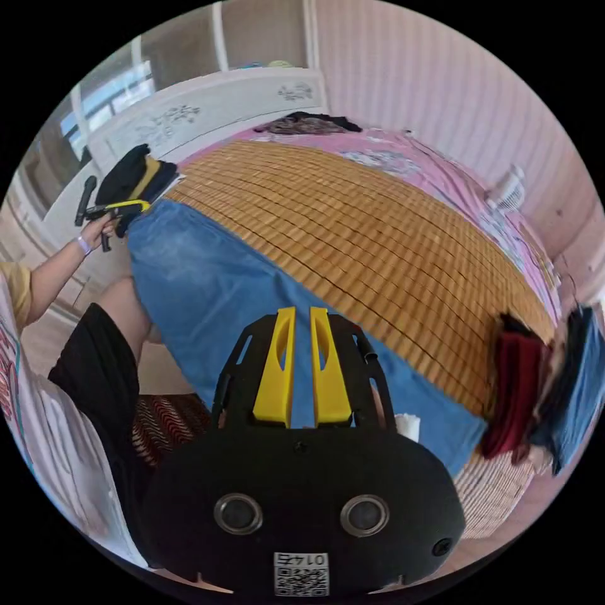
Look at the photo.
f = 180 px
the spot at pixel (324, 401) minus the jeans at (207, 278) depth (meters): -0.314
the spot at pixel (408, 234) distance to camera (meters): 0.447
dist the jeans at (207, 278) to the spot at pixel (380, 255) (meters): 0.430
